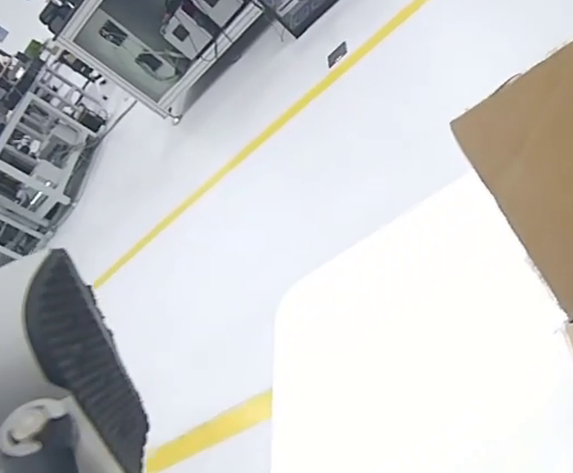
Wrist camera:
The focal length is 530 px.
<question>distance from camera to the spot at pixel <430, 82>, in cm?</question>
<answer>183.2 centimetres.</answer>
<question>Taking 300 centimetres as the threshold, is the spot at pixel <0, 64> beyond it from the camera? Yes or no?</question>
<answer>Yes.</answer>
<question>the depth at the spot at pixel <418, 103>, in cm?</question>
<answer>181.5 centimetres.</answer>
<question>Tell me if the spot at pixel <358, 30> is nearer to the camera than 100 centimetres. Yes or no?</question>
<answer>No.</answer>
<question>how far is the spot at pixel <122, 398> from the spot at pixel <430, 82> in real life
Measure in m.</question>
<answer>1.888 metres.</answer>
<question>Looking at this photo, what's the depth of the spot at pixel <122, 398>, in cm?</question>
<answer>11.7 centimetres.</answer>
